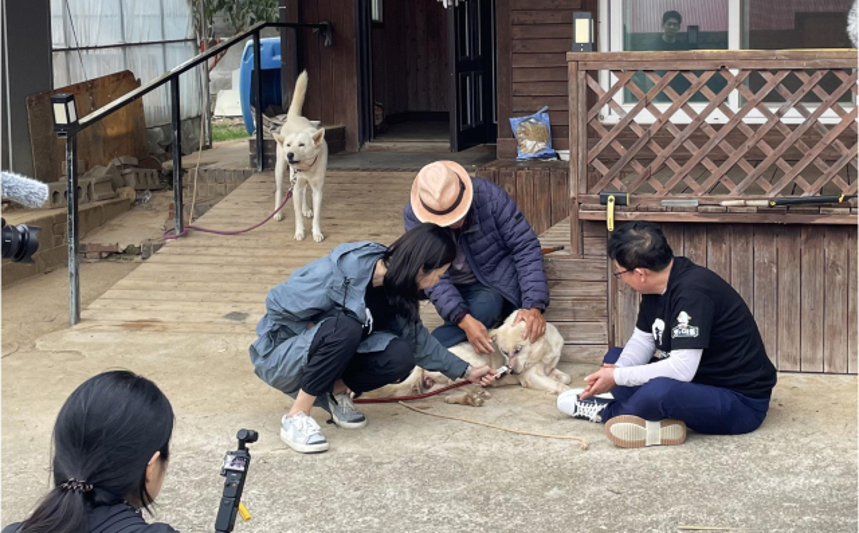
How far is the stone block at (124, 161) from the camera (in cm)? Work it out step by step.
Edges: (110, 161), (138, 161)
Real size ≈ 29.2 cm
Size in pixels = 138 - 110 = 28 px
Focal length ≈ 1070 px
Depth = focal length * real size / size in pixels = 1070 * 29.2 / 28 = 1115.9 cm
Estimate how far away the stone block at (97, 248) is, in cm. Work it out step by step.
Edges: (80, 247), (119, 247)
Real size ≈ 35.0 cm
Size in pixels = 119 - 80 = 39 px
Depth = focal length * real size / size in pixels = 1070 * 35.0 / 39 = 960.3 cm
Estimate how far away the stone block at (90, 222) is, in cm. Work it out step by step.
Edges: (101, 204), (81, 237)
Real size ≈ 36.8 cm
Size in pixels = sqrt((101 - 81)^2 + (237 - 204)^2) = 39 px
Depth = focal length * real size / size in pixels = 1070 * 36.8 / 39 = 1009.6 cm
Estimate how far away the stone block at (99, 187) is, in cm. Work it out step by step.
Edges: (83, 178), (116, 196)
Real size ≈ 37.2 cm
Size in pixels = sqrt((116 - 83)^2 + (196 - 178)^2) = 38 px
Depth = focal length * real size / size in pixels = 1070 * 37.2 / 38 = 1047.5 cm
